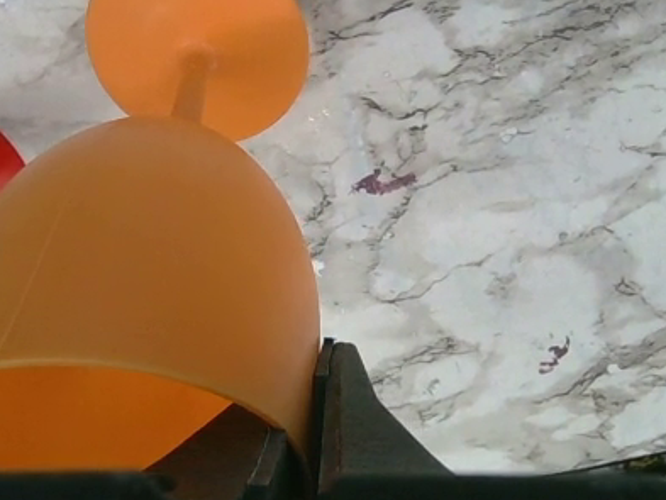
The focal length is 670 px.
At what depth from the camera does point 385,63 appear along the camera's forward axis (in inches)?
10.17

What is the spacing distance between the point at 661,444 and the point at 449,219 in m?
0.201

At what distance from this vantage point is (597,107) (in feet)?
0.881

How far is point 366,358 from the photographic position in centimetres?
33.3

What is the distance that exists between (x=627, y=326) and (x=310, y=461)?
0.289 m

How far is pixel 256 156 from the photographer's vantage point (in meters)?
0.277

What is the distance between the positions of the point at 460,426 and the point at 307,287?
256 mm

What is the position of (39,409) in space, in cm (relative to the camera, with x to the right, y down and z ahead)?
(-6.0, 3.3, 13.6)

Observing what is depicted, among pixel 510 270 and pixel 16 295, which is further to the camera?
pixel 510 270

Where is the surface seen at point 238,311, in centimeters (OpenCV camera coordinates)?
(-1.5, 1.0, 10.6)

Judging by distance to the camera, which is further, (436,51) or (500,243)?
(500,243)

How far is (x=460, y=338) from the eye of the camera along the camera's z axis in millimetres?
328

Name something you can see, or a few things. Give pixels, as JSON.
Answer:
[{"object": "glass", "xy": [122, 282]}]

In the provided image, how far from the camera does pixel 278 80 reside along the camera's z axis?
23.4 centimetres

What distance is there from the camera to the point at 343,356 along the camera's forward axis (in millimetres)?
128

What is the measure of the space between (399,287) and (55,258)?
22.3 centimetres

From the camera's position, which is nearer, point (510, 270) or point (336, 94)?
point (336, 94)

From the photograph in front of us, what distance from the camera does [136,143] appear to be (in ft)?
0.417
